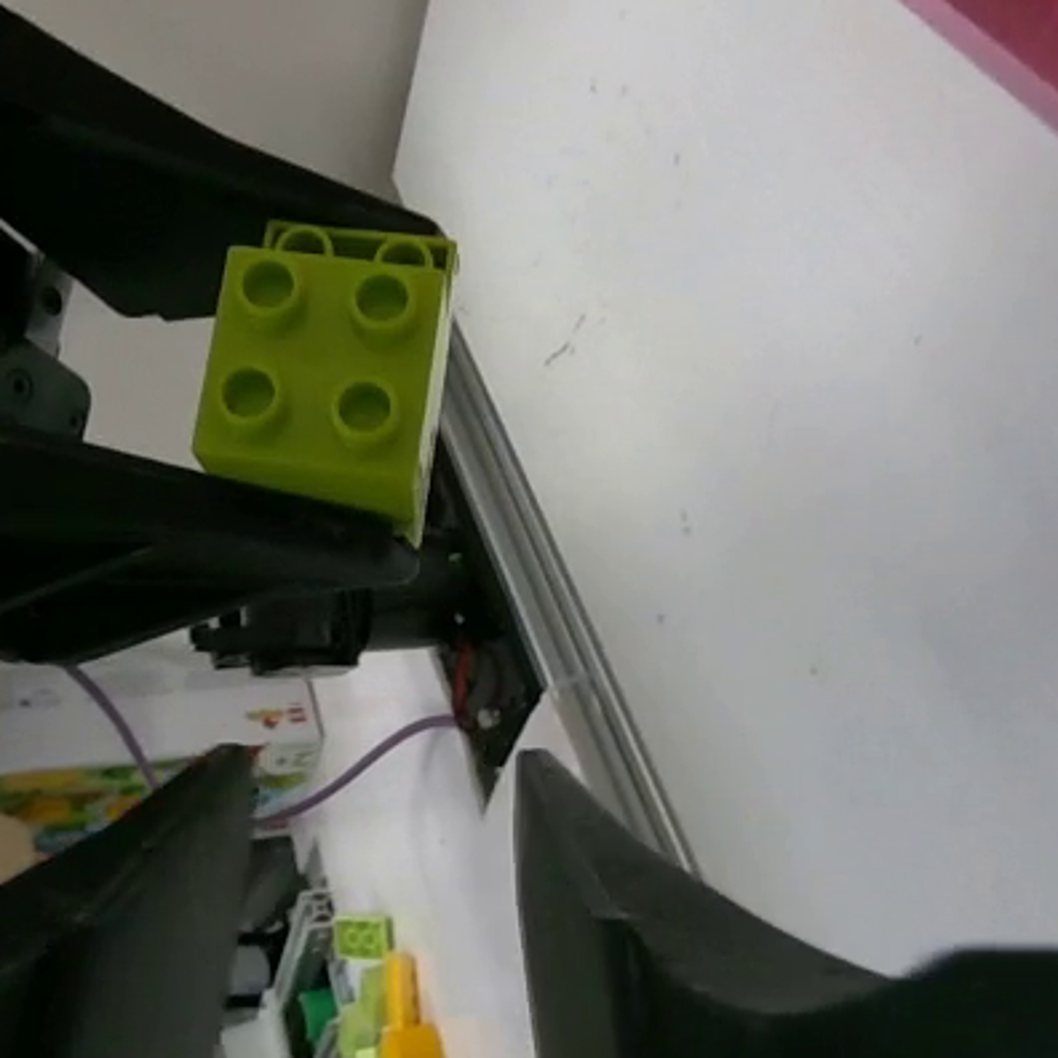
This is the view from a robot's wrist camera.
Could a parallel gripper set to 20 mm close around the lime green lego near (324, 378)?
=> nope
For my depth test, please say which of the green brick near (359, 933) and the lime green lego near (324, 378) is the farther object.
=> green brick
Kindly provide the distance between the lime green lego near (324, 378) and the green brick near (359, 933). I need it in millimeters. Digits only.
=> 734
